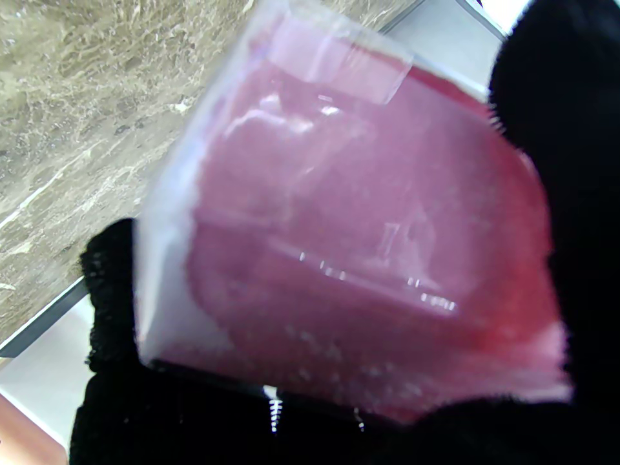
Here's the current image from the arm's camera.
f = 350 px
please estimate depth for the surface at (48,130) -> 199 mm
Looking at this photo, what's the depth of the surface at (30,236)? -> 267 mm
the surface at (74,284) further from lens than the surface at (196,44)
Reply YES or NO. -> YES
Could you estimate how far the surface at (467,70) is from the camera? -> 857 mm
